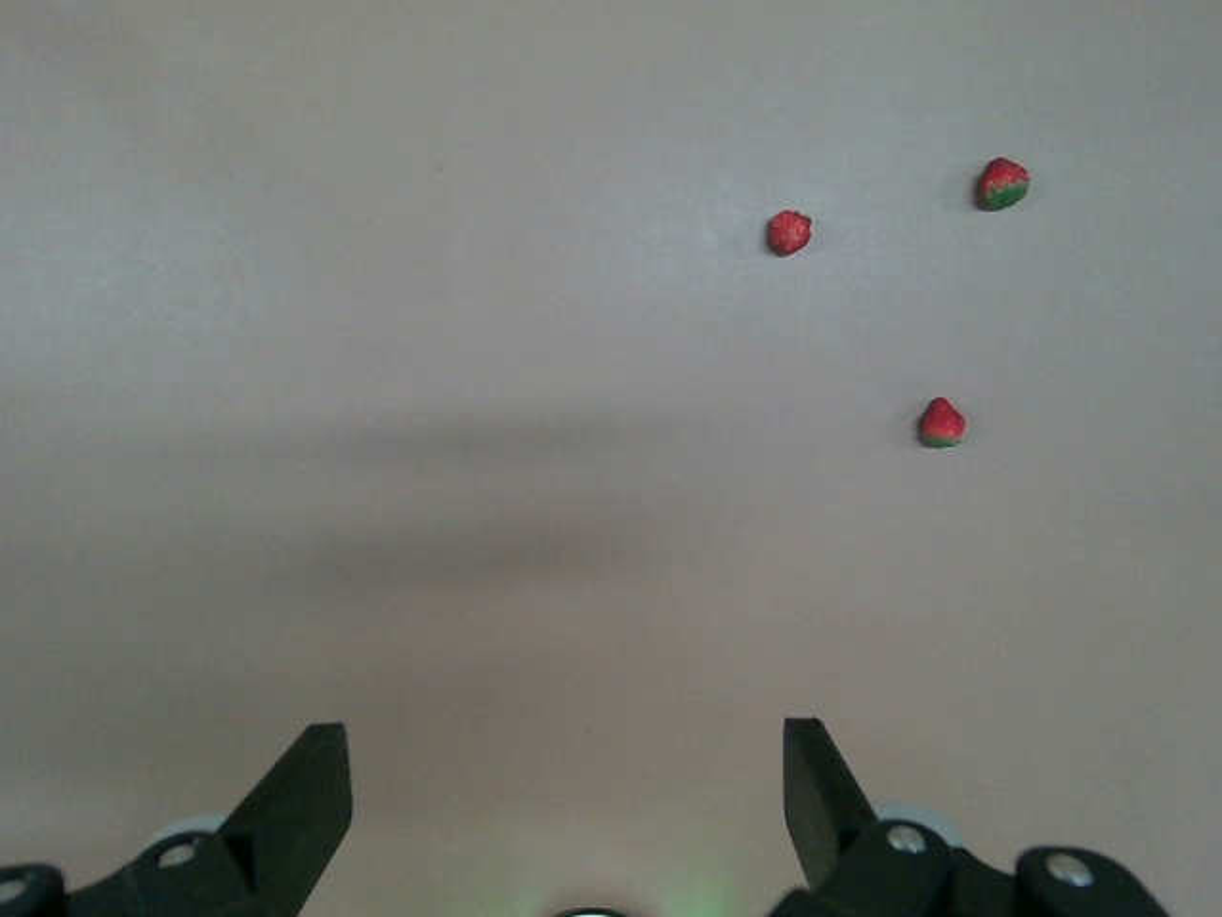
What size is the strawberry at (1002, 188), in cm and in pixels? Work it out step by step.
Physical size ~ 3.5 cm
Edge pixels: (1002, 159), (1002, 209)
Apparent size = 209 - 159 = 50 px
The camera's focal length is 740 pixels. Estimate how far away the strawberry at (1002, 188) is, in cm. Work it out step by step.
Depth = focal length * physical size / apparent size = 740 * 3.5 / 50 = 51.8 cm
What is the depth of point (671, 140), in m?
0.56
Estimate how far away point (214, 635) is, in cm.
65.3
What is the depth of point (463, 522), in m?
0.62
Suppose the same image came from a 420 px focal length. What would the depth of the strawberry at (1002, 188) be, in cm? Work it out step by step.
Depth = focal length * physical size / apparent size = 420 * 3.5 / 50 = 29.4 cm
